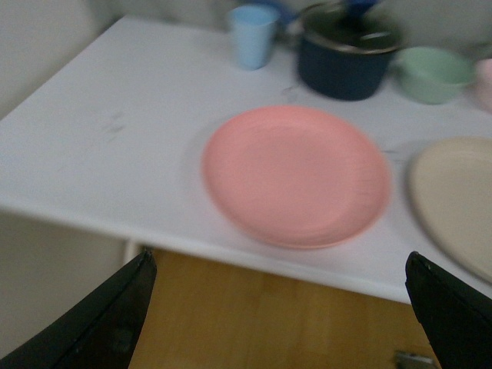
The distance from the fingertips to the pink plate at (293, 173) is 32.4 centimetres.
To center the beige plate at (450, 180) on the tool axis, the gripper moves 26.9 centimetres to the right and 12.7 centimetres down.
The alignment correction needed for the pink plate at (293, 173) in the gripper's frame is 5.6 centimetres to the right and 12.1 centimetres down.
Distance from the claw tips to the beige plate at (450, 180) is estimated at 41.2 centimetres.
